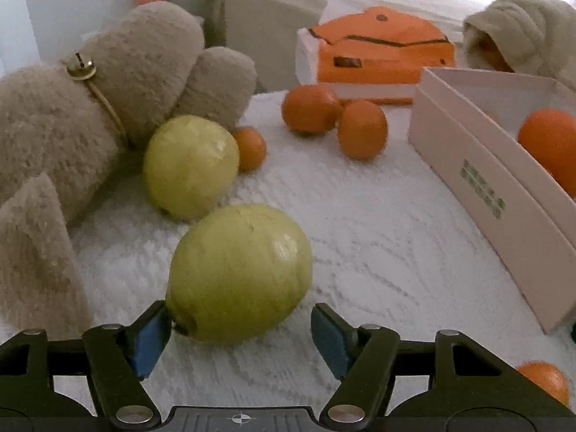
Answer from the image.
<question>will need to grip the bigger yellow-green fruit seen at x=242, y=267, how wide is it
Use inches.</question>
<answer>2.3</answer>
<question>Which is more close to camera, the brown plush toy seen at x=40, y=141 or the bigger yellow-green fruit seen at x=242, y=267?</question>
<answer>bigger yellow-green fruit</answer>
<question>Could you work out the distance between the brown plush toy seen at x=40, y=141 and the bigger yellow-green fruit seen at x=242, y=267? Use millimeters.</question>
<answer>128</answer>
